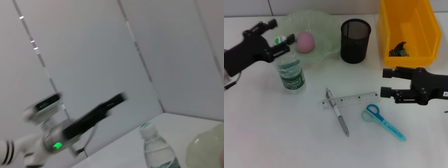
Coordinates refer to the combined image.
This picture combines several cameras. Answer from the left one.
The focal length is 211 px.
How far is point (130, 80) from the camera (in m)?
0.957
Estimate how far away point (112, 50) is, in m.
0.927
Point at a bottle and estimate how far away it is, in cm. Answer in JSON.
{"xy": [157, 151], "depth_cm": 40.0}
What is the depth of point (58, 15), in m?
0.853
